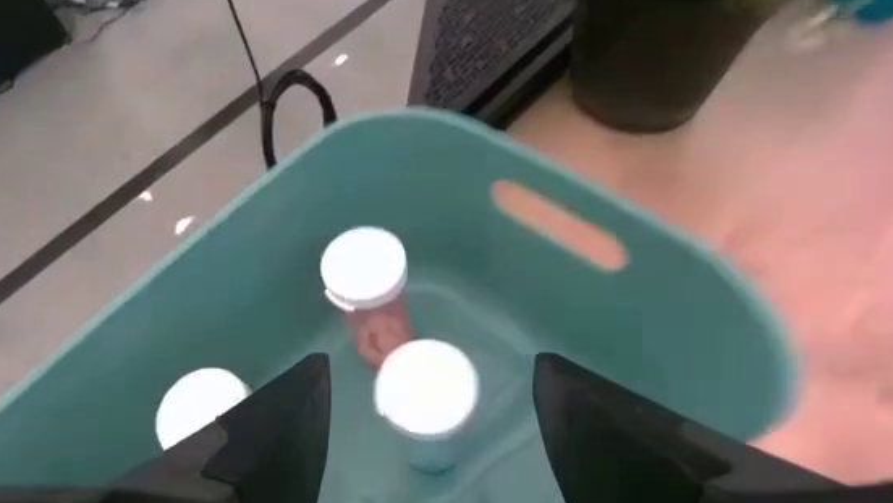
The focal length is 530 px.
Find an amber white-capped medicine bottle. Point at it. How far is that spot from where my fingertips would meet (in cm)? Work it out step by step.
Where the fingertips would meet: pixel (436, 380), depth ≈ 11.0 cm
Amber white-capped medicine bottle: pixel (363, 267), depth ≈ 15.9 cm
Ahead = object depth - fingertip depth = 15.9 - 11.0 = 4.9 cm
Right of the fingertips ≈ -1.8 cm
Down from the fingertips ≈ -2.5 cm
Straight-line distance = √(ahead² + right² + down²) = √(4.9² + (-1.8)² + (-2.5)²) = 5.8 cm
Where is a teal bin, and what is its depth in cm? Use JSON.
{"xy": [644, 309], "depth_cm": 15.4}
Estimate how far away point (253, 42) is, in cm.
168.9
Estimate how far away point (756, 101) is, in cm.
25.4
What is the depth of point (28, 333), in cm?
124.9
